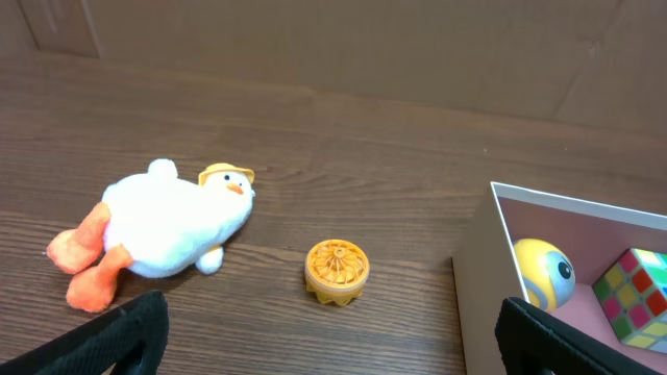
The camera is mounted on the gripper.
- So is the coloured puzzle cube closer to the fingertips, or the yellow disc?
A: the coloured puzzle cube B: the yellow disc
- B: the yellow disc
- So is the yellow-green ball closer to the fingertips, or the duck?
A: the duck B: the yellow-green ball
- A: the duck
